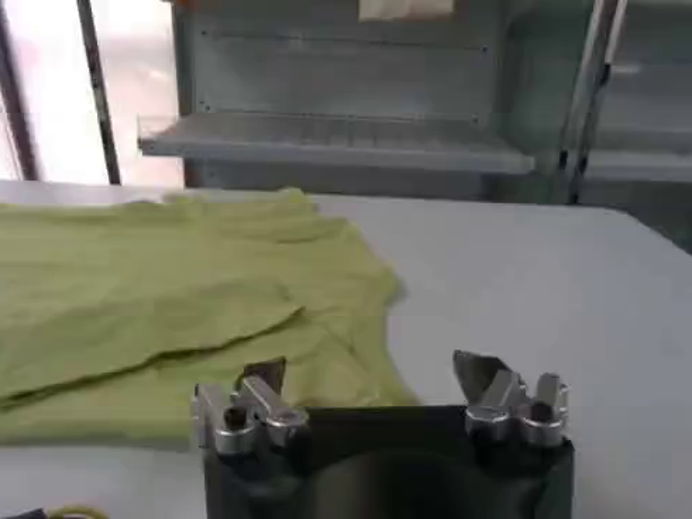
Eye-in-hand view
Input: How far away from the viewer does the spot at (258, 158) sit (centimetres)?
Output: 106.9 centimetres
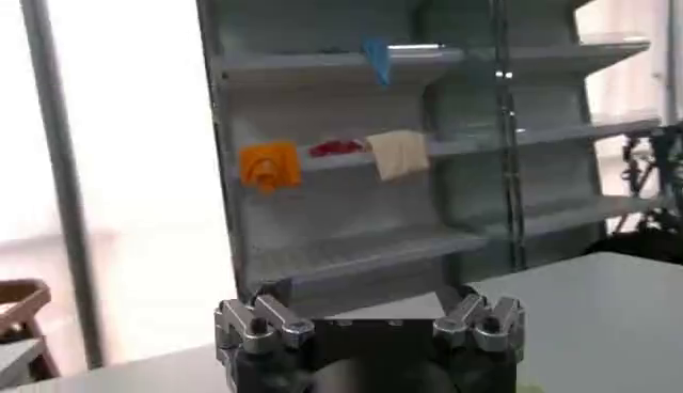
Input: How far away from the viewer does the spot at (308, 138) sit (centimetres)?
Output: 155.0 centimetres
